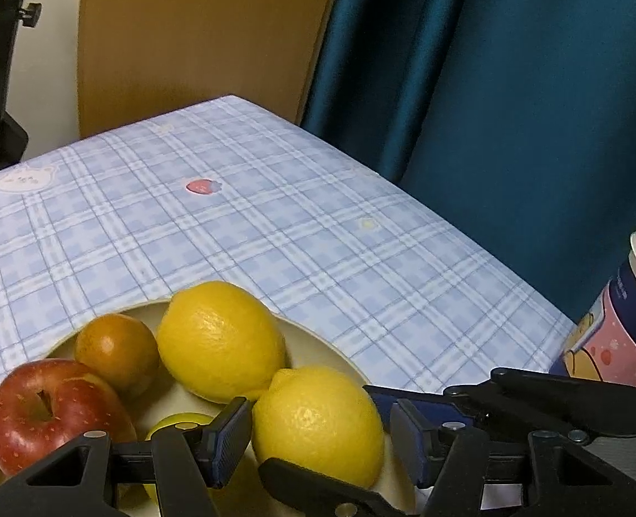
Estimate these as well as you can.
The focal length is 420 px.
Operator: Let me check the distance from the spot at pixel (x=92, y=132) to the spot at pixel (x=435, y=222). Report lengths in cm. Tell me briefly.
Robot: Around 45.7 cm.
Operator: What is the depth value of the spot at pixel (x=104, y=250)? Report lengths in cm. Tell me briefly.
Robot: It's about 26.6 cm away.
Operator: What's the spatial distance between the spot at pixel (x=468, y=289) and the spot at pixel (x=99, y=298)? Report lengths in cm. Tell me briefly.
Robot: Estimated: 27.5 cm.
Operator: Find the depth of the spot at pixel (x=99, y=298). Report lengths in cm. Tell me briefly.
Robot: It's 23.5 cm away.
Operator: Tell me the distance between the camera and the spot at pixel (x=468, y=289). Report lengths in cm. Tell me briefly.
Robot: Somewhere near 32.5 cm.
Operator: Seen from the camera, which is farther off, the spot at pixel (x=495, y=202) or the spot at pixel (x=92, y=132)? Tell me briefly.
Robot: It's the spot at pixel (x=92, y=132).
